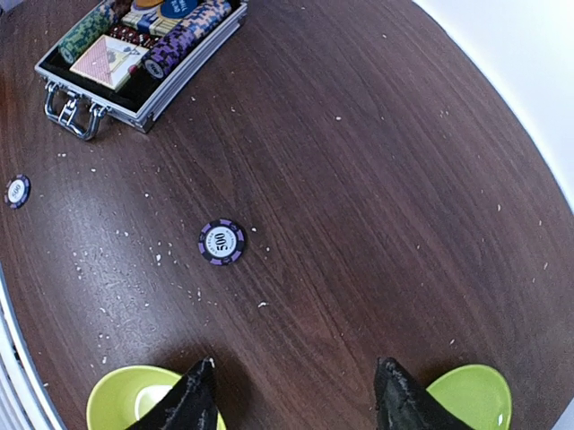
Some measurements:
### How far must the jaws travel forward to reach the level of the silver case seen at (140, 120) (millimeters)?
About 214 mm, forward only.

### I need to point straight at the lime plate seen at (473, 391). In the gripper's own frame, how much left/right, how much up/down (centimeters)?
Move 18.9 cm right and 18.2 cm down.

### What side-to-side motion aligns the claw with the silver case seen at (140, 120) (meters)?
Maybe 0.150 m left.

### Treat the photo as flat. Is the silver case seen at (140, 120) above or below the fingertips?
The silver case seen at (140, 120) appears above the fingertips in the photo.

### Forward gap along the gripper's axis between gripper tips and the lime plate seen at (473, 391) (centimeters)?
8.4 cm along the approach axis.

